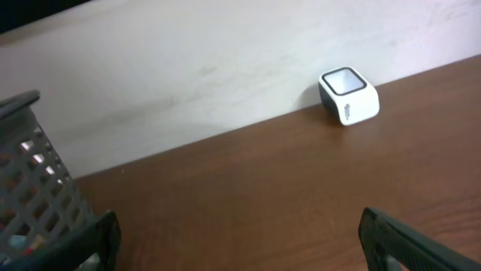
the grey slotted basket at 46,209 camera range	298 mm
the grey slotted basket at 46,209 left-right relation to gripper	left
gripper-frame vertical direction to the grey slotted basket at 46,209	down
